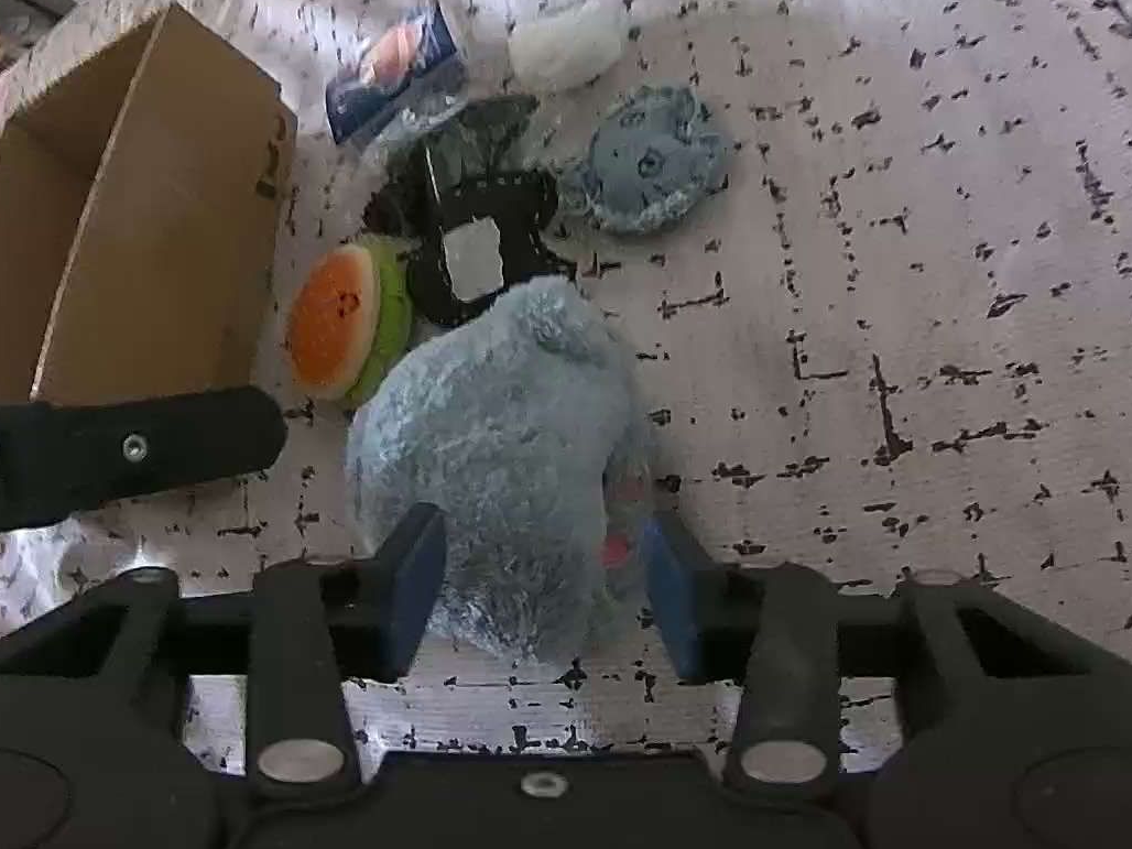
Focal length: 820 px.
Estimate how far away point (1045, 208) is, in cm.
21.8
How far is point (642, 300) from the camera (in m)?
0.27
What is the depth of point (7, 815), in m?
0.04
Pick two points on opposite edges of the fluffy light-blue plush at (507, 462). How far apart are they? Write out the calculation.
Real span: about 9.0 cm
Endpoints: (414, 351), (622, 599)
Apparent span = sqrt((622 - 414)^2 + (599 - 351)^2) = 324 px
